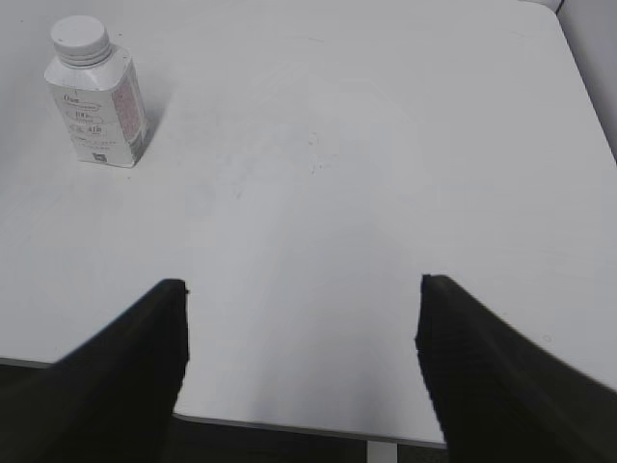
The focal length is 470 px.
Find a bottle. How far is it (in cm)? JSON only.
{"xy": [95, 112], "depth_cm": 38.8}
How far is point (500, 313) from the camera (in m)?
0.388
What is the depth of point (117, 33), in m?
0.565
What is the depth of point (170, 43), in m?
0.560
